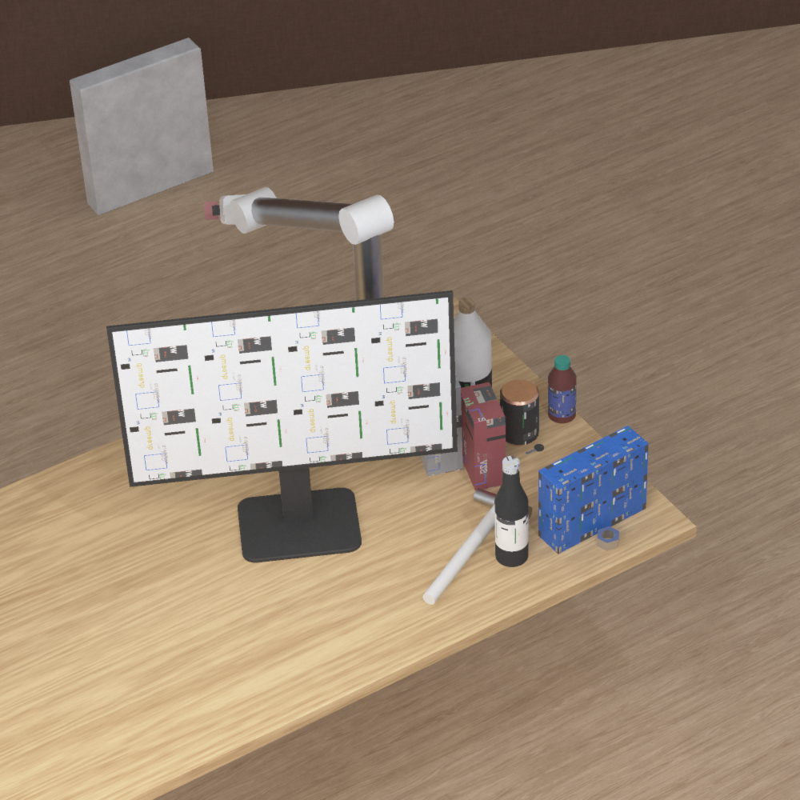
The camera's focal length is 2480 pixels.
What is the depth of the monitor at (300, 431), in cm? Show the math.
True size ≈ 59.7 cm
Endpoints: (124, 450), (456, 415)
Size in pixels = √((456 - 124)² + (450 - 415)²) = 334 px
Distance from the camera = focal length × true size / size in pixels = 2480 × 59.7 / 334 = 443.3 cm
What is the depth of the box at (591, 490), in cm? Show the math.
True size ≈ 22.4 cm
Endpoints: (538, 517), (647, 462)
Size in pixels = √((647 - 538)² + (517 - 462)²) = 122 px
Distance from the camera = focal length × true size / size in pixels = 2480 × 22.4 / 122 = 455.3 cm
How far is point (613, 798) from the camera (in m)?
5.015
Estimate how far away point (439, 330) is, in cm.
431.5
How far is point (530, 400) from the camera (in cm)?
466.4
